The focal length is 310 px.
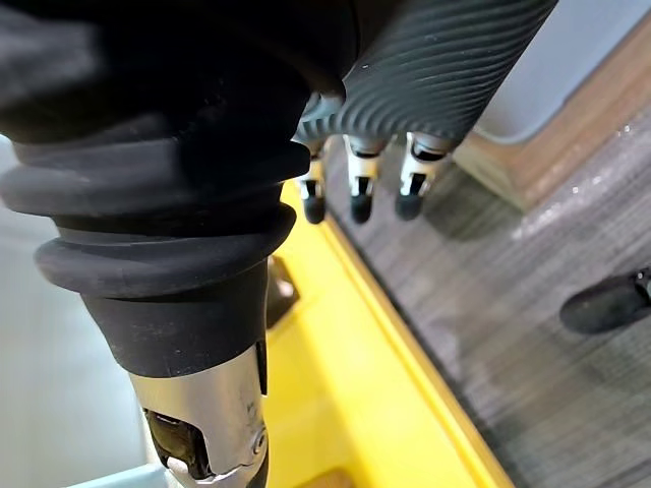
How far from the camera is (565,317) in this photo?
50.7 cm

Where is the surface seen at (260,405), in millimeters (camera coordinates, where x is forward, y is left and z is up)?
(90, 17, -44)

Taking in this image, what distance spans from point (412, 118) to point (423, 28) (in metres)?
0.036

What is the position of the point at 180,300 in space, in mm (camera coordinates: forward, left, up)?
(61, 28, -9)

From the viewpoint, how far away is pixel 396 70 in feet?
0.249

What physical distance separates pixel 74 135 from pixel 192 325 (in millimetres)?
39

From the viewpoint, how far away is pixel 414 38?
67mm

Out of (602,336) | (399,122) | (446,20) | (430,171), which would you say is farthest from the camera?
(602,336)

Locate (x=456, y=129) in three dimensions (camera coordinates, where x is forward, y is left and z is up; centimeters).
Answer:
(11.6, -5.2, 4.8)

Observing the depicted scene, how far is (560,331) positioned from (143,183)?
25.42 inches

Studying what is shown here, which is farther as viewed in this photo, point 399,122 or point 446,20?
point 399,122

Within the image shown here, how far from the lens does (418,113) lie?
0.320 ft

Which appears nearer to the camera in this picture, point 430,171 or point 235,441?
point 235,441

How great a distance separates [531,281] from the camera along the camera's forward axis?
540 mm

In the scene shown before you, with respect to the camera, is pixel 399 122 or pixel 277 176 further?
pixel 399 122

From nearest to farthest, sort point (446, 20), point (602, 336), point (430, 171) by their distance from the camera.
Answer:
point (446, 20)
point (430, 171)
point (602, 336)

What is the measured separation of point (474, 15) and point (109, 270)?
0.091 meters

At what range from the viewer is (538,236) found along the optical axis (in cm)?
54.4

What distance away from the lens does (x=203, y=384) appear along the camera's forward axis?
0.232 feet

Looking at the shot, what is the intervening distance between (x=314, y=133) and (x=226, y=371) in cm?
8.1

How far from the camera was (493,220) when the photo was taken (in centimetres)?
57.9

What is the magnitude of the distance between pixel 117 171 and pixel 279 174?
0.028 m

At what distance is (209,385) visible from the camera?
0.235 ft
